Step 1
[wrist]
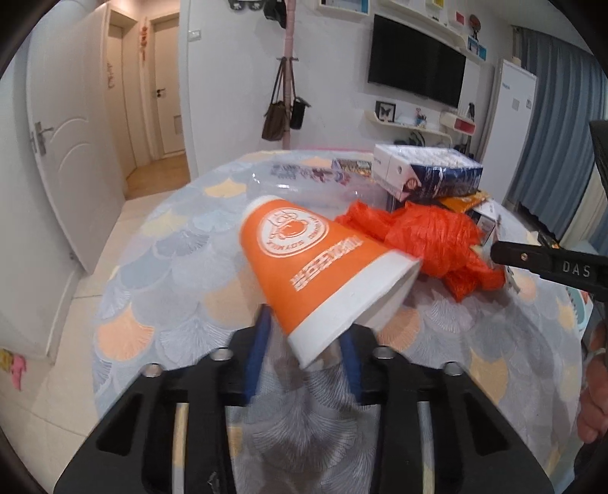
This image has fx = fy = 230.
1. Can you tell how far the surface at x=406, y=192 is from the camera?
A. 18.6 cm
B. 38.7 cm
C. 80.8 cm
A
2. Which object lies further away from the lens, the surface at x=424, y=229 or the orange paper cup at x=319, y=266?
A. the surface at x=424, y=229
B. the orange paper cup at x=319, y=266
A
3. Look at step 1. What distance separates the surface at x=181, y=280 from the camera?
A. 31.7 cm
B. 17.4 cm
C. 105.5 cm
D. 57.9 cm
B
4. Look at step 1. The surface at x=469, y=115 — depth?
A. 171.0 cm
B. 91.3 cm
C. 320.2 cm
A
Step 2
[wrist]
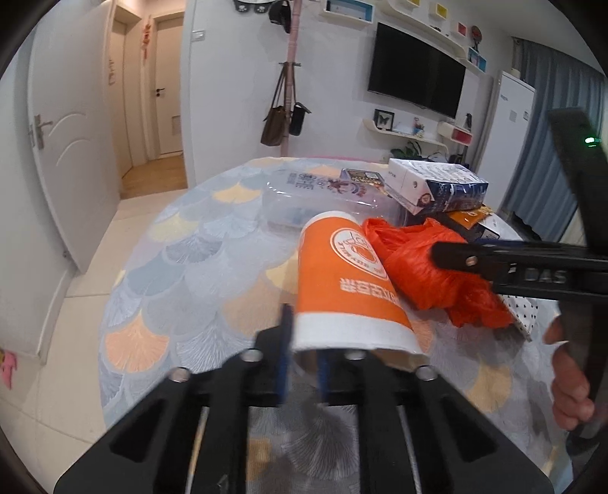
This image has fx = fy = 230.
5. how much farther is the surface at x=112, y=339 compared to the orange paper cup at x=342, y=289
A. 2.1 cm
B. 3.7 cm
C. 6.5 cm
A
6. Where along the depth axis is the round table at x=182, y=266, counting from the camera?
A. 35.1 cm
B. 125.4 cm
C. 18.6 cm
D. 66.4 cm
C
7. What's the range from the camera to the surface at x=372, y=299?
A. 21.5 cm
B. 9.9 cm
B
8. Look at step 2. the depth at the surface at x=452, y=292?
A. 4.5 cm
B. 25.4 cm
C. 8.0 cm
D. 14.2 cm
D
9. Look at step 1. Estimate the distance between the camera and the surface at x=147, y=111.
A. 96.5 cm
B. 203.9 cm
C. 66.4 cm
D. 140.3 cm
B
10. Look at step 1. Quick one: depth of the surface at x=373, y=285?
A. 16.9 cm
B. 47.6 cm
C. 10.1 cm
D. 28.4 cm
C
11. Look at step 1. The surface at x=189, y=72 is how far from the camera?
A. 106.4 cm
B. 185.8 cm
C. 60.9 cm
A
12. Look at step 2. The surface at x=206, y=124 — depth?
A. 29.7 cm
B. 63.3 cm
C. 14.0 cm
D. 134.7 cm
D
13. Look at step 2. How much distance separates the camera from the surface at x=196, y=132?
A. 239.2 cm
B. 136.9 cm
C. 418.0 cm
B
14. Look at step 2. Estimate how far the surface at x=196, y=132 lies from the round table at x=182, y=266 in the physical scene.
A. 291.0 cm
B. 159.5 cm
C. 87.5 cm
B
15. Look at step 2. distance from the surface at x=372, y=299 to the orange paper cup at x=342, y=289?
1.4 cm
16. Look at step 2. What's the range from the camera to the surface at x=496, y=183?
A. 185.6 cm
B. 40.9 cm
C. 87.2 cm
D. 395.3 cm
A
